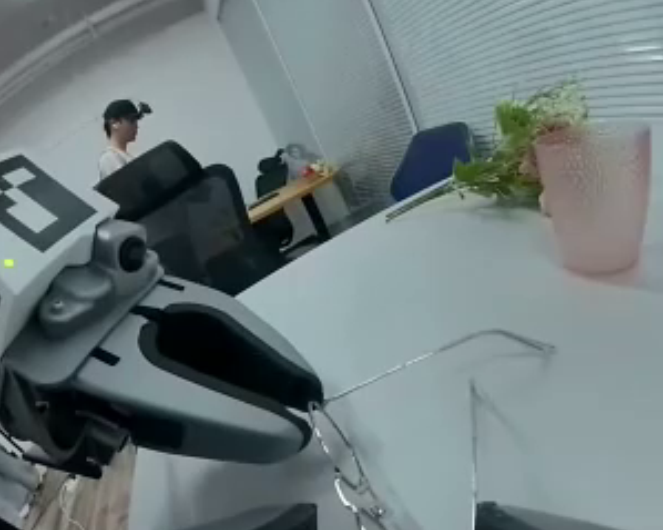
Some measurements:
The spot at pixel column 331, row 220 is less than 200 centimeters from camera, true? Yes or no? no
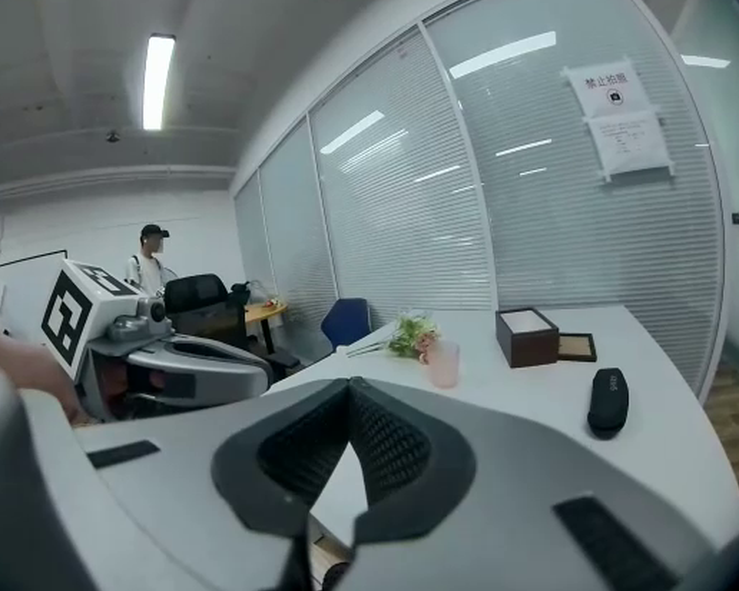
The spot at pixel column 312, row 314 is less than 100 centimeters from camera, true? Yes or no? no
